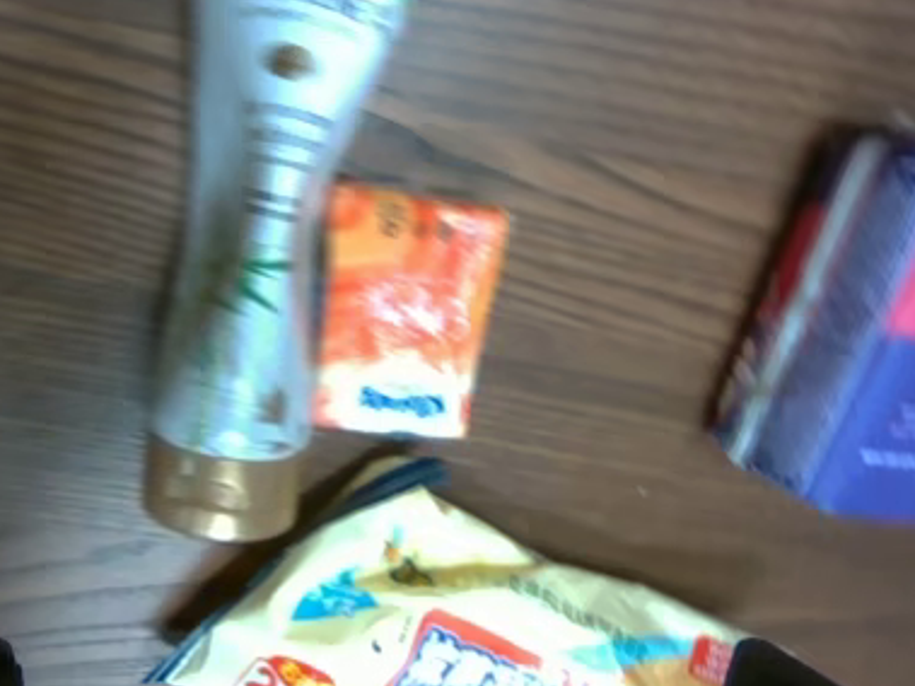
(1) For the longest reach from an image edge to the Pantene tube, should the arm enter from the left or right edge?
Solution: right
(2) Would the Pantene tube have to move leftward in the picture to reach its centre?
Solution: no
